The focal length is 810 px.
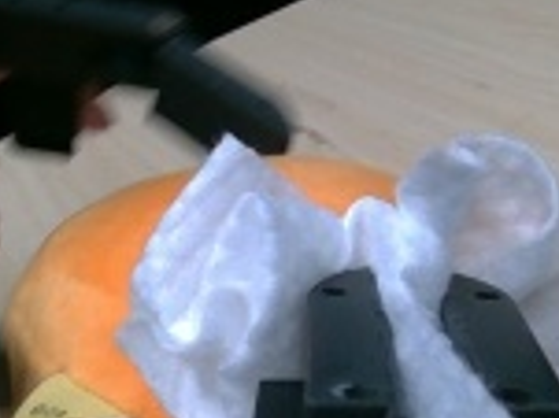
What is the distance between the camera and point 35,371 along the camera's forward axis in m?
0.136

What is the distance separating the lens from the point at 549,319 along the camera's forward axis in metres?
0.123

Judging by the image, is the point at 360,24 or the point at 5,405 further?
the point at 360,24

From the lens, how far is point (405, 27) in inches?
19.71

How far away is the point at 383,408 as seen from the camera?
6.9 cm

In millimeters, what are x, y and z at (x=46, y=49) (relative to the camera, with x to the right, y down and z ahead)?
(-55, -37, 197)

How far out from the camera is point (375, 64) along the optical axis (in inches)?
18.33

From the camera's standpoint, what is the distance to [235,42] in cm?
56.5

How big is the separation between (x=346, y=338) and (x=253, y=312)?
14mm

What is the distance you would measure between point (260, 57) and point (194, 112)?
0.335 meters

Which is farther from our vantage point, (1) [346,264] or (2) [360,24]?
(2) [360,24]

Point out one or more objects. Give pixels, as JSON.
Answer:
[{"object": "small yellow sticker", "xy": [72, 408]}]

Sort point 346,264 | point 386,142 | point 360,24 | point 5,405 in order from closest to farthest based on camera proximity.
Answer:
point 346,264 < point 5,405 < point 386,142 < point 360,24

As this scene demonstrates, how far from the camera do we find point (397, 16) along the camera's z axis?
519 millimetres

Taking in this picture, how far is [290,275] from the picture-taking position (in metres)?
0.093

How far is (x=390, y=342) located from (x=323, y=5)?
0.516 meters

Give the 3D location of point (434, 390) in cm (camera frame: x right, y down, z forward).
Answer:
(1.5, 1.8, 7.6)
